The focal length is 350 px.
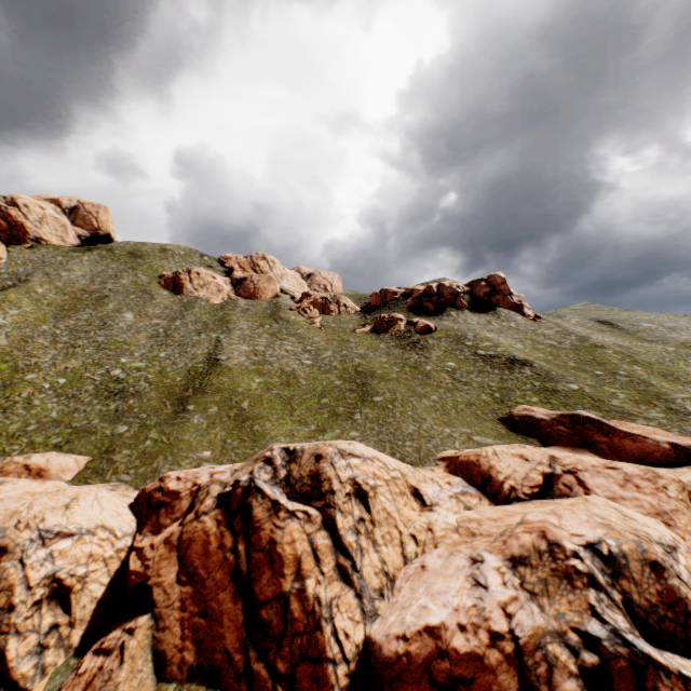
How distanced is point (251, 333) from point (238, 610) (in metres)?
44.8

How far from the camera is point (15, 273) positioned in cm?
6500

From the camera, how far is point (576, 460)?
26.2 metres

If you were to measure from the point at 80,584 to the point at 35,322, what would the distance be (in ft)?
159

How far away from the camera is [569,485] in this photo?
24.8 meters

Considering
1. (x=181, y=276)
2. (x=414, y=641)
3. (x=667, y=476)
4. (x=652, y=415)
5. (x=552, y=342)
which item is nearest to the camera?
(x=414, y=641)

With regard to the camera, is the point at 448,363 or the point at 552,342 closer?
the point at 448,363

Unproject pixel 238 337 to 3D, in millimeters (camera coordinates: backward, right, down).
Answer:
(-55531, -17267, -1302)

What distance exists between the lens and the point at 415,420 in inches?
1398

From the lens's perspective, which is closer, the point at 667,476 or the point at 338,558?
the point at 338,558

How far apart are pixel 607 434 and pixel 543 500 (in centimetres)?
1231

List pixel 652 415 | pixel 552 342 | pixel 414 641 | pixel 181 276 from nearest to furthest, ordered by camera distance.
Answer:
pixel 414 641, pixel 652 415, pixel 552 342, pixel 181 276

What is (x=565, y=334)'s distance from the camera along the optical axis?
57344mm

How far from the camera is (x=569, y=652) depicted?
1315cm

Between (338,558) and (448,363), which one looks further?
(448,363)

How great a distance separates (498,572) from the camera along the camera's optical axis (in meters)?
16.1

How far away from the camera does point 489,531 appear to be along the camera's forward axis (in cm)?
2006

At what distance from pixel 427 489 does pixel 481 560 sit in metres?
7.10

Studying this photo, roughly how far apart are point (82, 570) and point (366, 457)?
16.6 meters

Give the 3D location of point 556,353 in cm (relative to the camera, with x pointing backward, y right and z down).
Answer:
(-5066, 3095, 119)

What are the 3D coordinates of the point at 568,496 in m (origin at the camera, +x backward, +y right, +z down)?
(-24.34, 15.71, 10.61)

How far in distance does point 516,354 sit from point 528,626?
4025 centimetres

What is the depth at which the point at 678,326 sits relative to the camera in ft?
232
